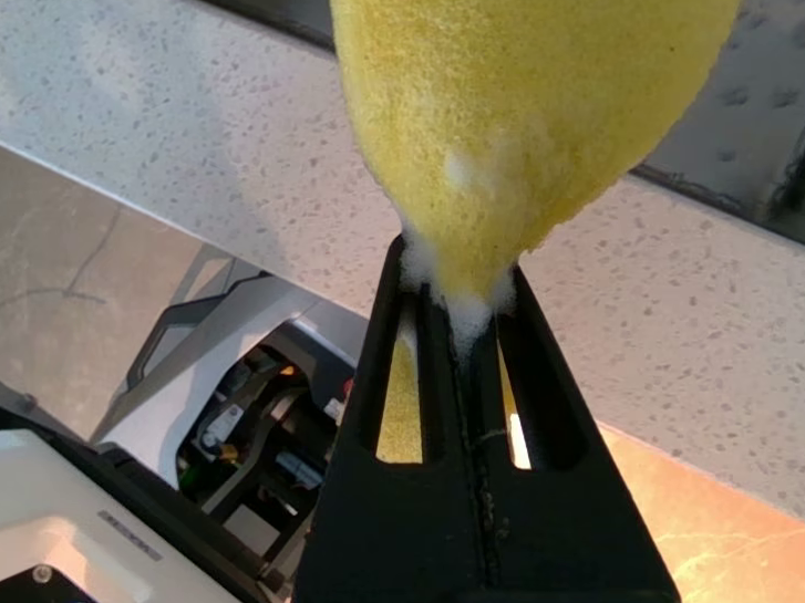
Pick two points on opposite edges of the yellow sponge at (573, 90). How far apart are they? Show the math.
True size ≈ 4.8 cm
Edge pixels: (346, 90), (697, 90)
Size in pixels = 697 - 346 = 351 px
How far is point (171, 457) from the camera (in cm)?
108.9
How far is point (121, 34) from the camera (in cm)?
34.2
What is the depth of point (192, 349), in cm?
108.0
